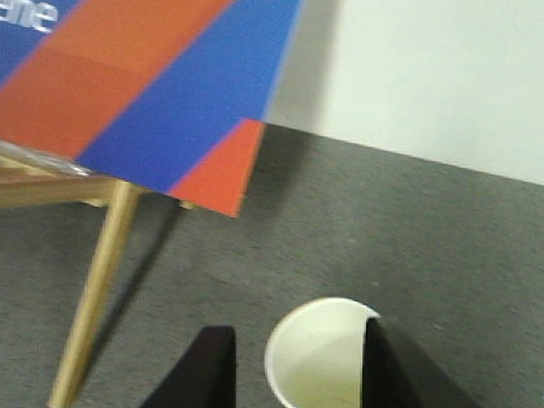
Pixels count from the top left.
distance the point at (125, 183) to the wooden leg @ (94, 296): 93 mm
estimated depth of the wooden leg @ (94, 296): 511 mm
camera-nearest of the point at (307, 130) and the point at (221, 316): the point at (221, 316)
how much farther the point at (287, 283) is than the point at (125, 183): 94 mm
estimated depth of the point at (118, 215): 502 mm
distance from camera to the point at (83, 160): 469 mm
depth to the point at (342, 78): 673 mm
